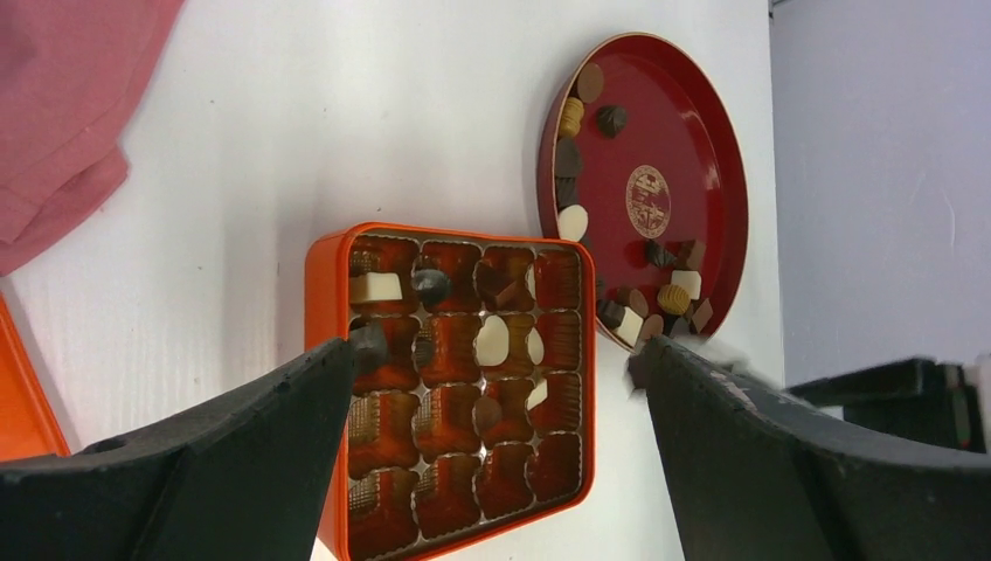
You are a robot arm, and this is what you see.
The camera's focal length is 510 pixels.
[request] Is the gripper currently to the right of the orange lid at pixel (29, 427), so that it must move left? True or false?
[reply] true
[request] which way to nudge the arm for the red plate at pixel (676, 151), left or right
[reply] In this image, the red plate at pixel (676, 151) sits on the gripper's right.
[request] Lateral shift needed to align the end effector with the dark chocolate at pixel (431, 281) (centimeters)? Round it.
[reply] Taken left-right from the claw, the dark chocolate at pixel (431, 281) is located 4 centimeters to the left.
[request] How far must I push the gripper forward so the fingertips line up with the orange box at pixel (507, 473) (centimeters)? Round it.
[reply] The forward offset of the orange box at pixel (507, 473) from the gripper's fingertips along the gripper's axis is 3 centimeters.
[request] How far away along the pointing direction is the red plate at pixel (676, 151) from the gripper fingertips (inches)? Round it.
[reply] Along the tool axis, the red plate at pixel (676, 151) sits beyond the tool tip by 14 inches.
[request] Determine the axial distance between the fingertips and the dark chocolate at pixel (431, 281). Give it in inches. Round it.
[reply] For the fingertips to be even with the dark chocolate at pixel (431, 281), the arm must advance 5 inches.
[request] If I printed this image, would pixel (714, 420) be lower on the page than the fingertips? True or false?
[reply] True.
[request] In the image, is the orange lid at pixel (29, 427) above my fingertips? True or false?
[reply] False.
